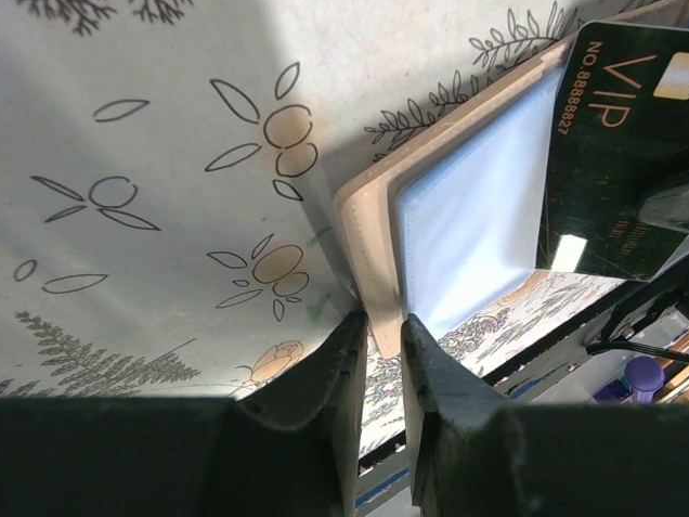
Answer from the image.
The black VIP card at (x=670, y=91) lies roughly 3.9 inches from the fingertips.
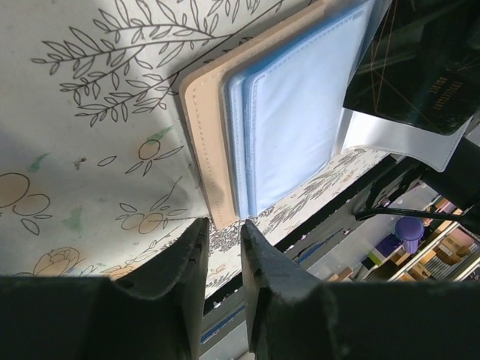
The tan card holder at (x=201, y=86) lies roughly 2.8 inches from the fingertips.
